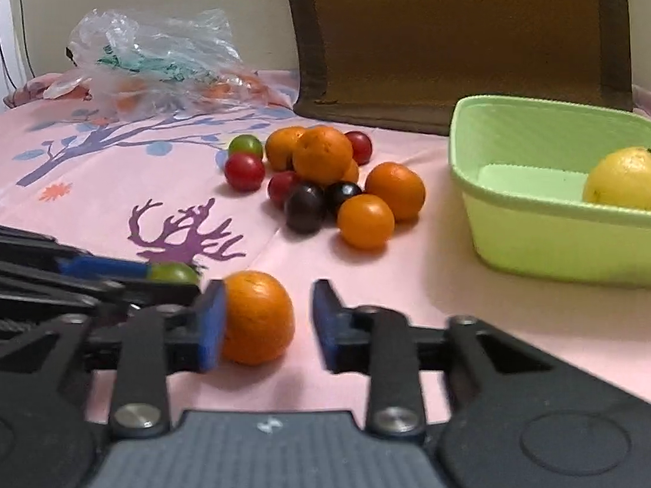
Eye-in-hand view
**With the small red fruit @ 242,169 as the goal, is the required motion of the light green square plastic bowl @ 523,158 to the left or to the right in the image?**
Left.

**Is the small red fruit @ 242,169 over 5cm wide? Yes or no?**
No.

